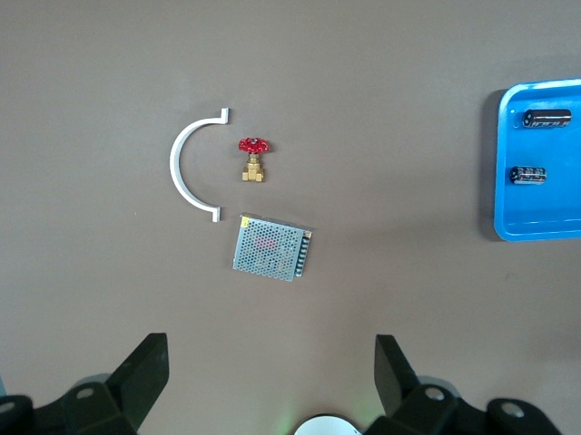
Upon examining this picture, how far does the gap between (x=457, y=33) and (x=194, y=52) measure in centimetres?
43.8

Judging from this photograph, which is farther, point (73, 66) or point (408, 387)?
point (73, 66)

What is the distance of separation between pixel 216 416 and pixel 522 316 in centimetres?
64.8

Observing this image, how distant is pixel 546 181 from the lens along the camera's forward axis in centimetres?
61.7

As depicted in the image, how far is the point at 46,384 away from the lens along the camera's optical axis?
73.5 cm

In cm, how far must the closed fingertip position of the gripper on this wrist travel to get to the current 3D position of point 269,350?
57.4

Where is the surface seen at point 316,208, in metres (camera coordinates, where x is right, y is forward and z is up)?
(0.042, 0.641, 0.023)

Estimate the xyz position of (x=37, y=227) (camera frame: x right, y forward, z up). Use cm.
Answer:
(-48.8, 66.5, -1.2)

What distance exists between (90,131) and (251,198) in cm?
31.1

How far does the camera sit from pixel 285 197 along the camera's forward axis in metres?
0.64

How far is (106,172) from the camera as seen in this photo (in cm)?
64.0

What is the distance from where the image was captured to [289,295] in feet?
2.22

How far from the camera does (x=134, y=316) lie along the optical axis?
0.70 m

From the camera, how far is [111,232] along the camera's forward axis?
2.173ft

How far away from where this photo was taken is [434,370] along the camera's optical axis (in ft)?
2.29

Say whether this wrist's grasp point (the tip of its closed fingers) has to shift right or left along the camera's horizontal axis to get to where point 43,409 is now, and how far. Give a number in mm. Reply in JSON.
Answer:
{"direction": "left", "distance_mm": 65}

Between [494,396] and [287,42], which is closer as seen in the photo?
[287,42]

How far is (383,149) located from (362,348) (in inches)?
15.20

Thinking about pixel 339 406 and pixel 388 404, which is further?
pixel 339 406

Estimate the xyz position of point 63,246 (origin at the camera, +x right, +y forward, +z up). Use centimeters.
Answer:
(-44.3, 67.1, -4.8)

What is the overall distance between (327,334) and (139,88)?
57.1 cm

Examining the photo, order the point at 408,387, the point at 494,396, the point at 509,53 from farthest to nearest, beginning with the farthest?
the point at 494,396, the point at 509,53, the point at 408,387

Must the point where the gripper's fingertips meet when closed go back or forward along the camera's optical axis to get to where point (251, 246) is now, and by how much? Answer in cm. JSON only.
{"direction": "forward", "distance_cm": 46.2}

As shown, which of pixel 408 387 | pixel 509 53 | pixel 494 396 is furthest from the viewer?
pixel 494 396

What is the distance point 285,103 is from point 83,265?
493mm

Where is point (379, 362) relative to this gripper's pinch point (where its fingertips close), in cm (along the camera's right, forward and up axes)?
(4.6, -2.0, 0.4)

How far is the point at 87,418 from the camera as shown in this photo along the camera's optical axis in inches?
3.58
